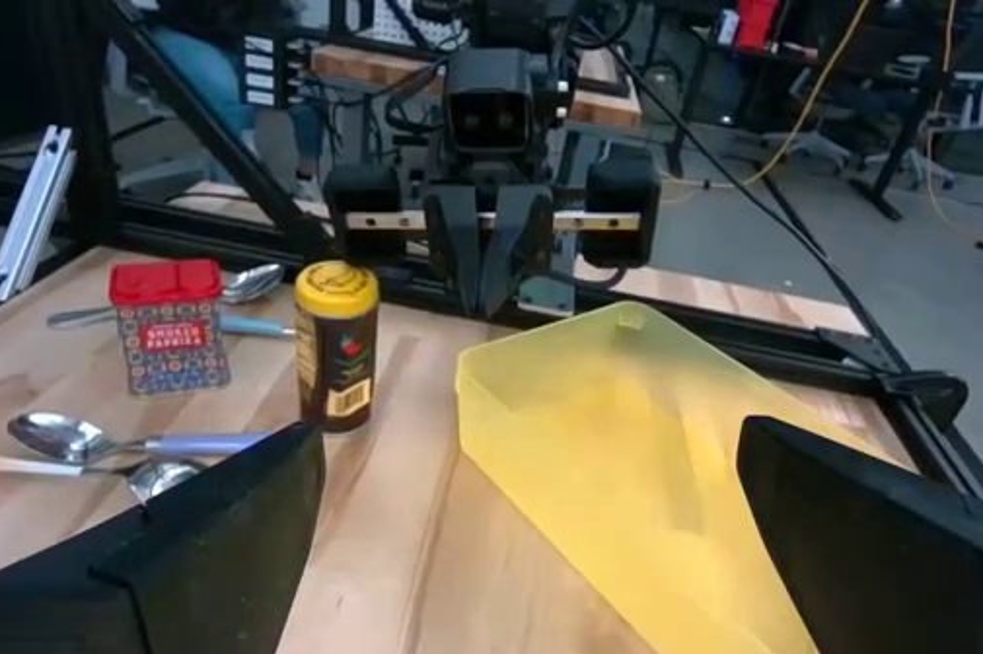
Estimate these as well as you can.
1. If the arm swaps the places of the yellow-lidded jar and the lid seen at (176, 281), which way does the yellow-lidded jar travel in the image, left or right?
left
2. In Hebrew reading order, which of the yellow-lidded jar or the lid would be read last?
the lid
